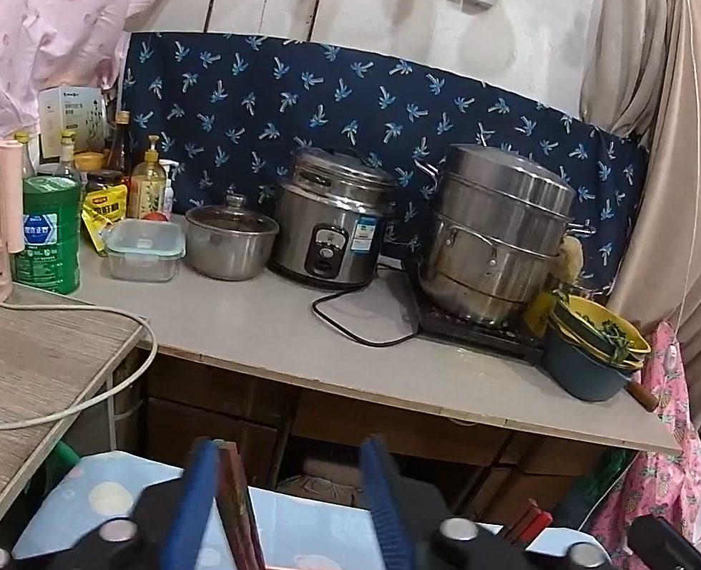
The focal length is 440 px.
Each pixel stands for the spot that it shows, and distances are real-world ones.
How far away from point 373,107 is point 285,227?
1.305ft

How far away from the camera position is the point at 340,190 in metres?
0.84

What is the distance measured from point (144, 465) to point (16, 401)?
16.2 cm

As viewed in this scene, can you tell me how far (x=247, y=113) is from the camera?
40.76 inches

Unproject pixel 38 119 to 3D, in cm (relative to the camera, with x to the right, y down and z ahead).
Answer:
(-66.9, -39.4, 74.6)

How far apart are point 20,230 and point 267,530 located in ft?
1.59

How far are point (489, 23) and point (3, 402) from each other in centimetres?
134.9

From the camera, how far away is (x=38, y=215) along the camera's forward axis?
53.2cm

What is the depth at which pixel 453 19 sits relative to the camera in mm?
1041

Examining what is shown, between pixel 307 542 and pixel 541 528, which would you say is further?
pixel 307 542

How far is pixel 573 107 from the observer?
1.13 metres

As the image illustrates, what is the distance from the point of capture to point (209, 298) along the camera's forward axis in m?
0.74

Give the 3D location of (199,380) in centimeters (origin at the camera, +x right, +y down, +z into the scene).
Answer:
(-26.8, 16.9, 74.0)

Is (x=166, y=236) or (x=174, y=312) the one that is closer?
(x=174, y=312)

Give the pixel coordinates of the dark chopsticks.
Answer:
(247, 553)

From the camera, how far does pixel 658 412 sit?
83.9cm

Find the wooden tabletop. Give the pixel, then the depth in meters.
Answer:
(14, 367), 0.395 meters

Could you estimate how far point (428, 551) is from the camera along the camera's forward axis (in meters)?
0.07

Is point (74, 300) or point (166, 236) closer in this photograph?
point (74, 300)
